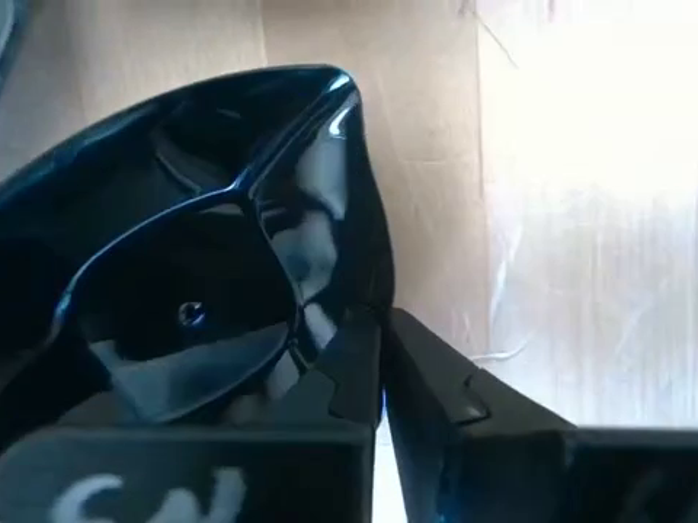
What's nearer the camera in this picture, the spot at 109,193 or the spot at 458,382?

spot at 458,382

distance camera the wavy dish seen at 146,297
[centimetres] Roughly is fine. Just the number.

11

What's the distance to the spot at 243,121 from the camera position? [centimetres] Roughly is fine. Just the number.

10

